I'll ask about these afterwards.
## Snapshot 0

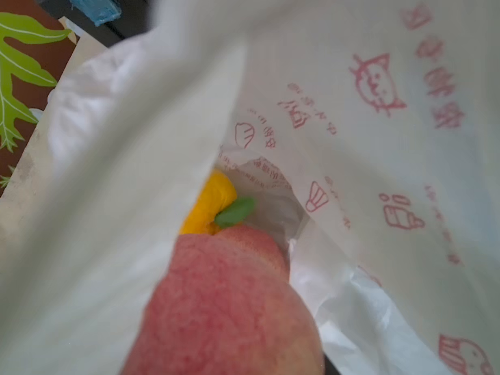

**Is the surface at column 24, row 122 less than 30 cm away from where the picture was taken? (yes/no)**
No.

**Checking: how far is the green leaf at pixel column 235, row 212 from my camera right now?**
19.8 cm.

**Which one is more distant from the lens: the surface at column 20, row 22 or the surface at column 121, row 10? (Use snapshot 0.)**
The surface at column 20, row 22.

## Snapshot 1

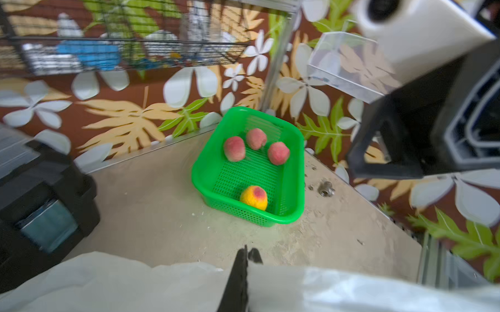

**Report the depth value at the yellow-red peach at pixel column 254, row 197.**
44.4 cm.

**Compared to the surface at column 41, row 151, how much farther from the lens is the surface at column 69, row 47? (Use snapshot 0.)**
6.7 cm.

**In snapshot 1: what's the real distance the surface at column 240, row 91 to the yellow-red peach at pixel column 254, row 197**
44.5 cm.

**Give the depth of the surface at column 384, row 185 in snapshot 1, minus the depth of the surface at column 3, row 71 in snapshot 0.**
23.1 cm.

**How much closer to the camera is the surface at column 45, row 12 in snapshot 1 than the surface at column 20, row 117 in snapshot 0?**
17.3 cm.

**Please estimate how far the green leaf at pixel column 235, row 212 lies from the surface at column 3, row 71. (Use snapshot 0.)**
50.4 cm.

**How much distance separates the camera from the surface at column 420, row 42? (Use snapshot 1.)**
12.5 cm.

